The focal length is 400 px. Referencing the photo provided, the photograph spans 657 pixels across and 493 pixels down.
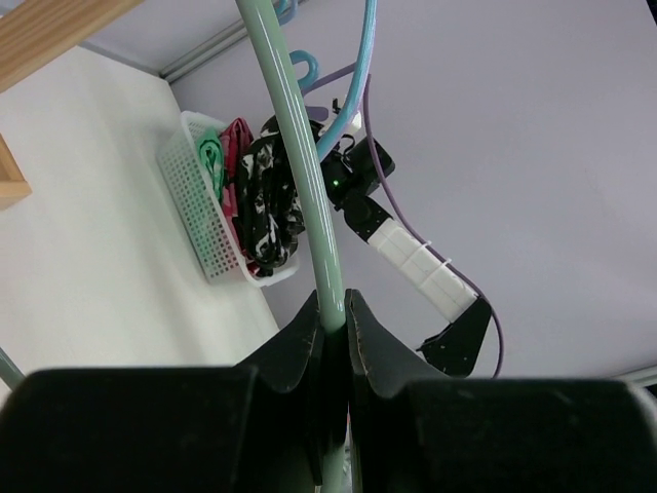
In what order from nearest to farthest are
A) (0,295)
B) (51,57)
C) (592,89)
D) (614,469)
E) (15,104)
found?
(614,469) → (51,57) → (0,295) → (15,104) → (592,89)

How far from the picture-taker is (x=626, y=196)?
2.537 feet

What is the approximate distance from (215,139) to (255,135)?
0.922ft

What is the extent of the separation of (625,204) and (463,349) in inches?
19.80

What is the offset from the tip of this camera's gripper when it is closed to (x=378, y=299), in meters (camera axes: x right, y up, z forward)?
(0.101, -0.100, 0.771)

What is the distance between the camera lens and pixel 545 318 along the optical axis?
846 millimetres

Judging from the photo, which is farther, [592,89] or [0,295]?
[592,89]

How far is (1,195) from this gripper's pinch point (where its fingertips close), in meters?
0.439

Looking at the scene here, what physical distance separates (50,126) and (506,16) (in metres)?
0.819

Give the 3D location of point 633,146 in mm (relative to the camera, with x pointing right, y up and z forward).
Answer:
(574, 192, 758)

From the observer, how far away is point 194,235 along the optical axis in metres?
0.744

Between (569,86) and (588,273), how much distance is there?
1.224 ft

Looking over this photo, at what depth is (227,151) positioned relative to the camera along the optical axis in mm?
699

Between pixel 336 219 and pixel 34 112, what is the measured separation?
57.3 cm

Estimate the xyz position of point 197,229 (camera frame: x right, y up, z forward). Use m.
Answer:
(-0.251, 0.032, 0.737)

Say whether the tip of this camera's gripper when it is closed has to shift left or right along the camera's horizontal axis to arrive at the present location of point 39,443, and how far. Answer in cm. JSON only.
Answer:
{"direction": "left", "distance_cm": 2.4}

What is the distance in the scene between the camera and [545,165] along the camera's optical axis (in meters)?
0.801

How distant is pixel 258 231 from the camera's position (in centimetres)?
68.8

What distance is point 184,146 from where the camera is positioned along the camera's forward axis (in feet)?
2.337

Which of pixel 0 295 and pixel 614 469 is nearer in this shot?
pixel 614 469

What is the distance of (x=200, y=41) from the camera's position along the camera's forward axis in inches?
35.18

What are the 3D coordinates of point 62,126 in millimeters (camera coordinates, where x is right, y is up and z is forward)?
(-399, 176, 582)

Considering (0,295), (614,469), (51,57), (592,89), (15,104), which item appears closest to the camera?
(614,469)

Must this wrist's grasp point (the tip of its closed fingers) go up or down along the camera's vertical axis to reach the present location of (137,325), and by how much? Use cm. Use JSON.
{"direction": "down", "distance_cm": 9.2}

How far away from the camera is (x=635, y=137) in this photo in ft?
2.476

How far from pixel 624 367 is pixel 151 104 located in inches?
44.17

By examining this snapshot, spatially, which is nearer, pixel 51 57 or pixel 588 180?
pixel 51 57
